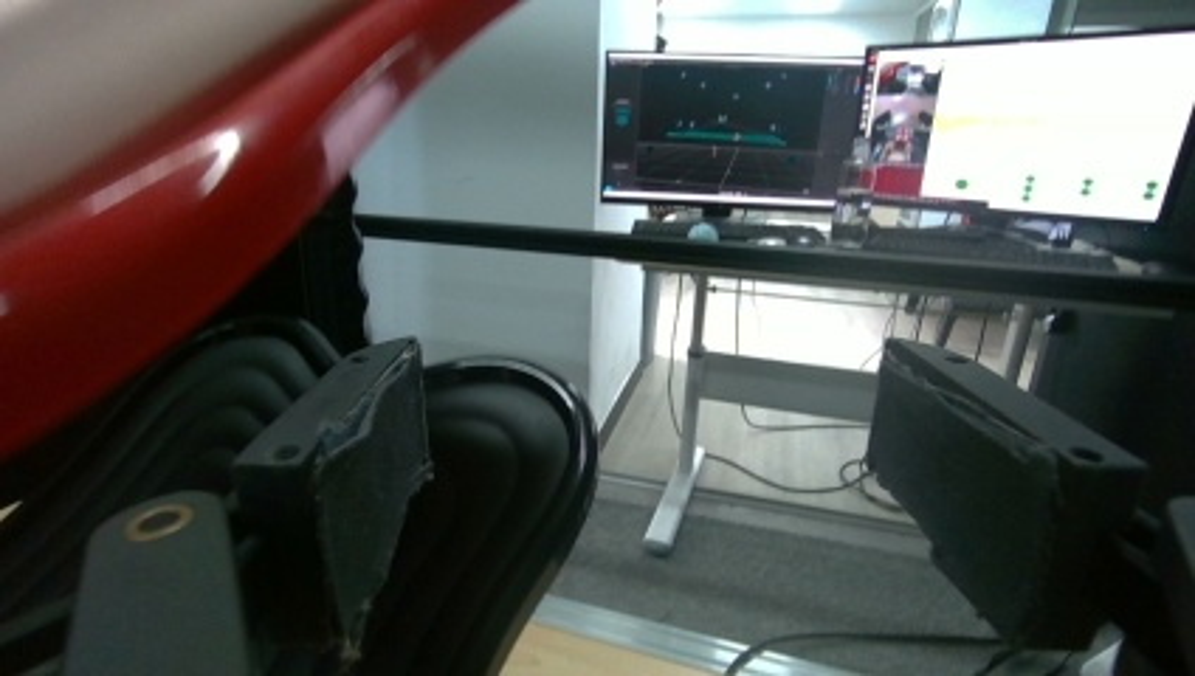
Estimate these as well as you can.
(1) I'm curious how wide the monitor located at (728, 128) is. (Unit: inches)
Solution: Something like 13.9 in.
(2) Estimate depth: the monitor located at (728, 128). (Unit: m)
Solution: Around 1.481 m.
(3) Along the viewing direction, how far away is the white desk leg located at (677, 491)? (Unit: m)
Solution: Somewhere near 1.679 m.
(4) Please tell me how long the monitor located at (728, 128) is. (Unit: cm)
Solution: Best guess, 59.6 cm.
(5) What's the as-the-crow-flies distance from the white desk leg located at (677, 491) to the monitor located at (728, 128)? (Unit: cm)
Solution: Approximately 95.7 cm.
